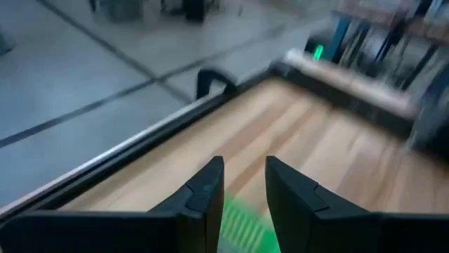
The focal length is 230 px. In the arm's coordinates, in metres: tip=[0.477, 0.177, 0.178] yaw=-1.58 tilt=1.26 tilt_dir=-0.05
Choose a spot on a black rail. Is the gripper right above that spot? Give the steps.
Black rail: at (151, 137)
Going straight down, the gripper lands: below the picture
Error right in the picture ≈ -0.107 m
Error up in the picture ≈ 0.188 m
Picture right, in the arm's axes = (cos(yaw), sin(yaw)) = (cos(-1.58), sin(-1.58)) = (-0.009, -1.000)
Picture up, in the arm's axes = (-sin(yaw), cos(yaw)) = (1.000, -0.009)
Move = error right * picture right + error up * picture up = -0.107 * (-0.009, -1.000) + 0.188 * (1.000, -0.009) = (0.189, 0.105) m
Goal = tip + move = (0.477, 0.177) + (0.189, 0.105) = (0.666, 0.282) m
Length of the move = sqrt(0.189^2 + 0.105^2) = 0.216 m
Lined up (within 0.02 m)? 0.216 >= 0.02, so no
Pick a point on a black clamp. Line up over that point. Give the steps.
Black clamp: at (212, 77)
Going straight down, the gripper lands: below the picture
Error right in the picture ≈ -0.026 m
Error up in the picture ≈ 0.353 m
Picture right, in the arm's axes = (cos(yaw), sin(yaw)) = (cos(-1.58), sin(-1.58)) = (-0.009, -1.000)
Picture up, in the arm's axes = (-sin(yaw), cos(yaw)) = (1.000, -0.009)
Move = error right * picture right + error up * picture up = -0.026 * (-0.009, -1.000) + 0.353 * (1.000, -0.009) = (0.353, 0.023) m
Goal = tip + move = (0.477, 0.177) + (0.353, 0.023) = (0.830, 0.200) m
Length of the move = sqrt(0.353^2 + 0.023^2) = 0.354 m
Lined up already (within 0.02 m)? 0.354 >= 0.02, so no
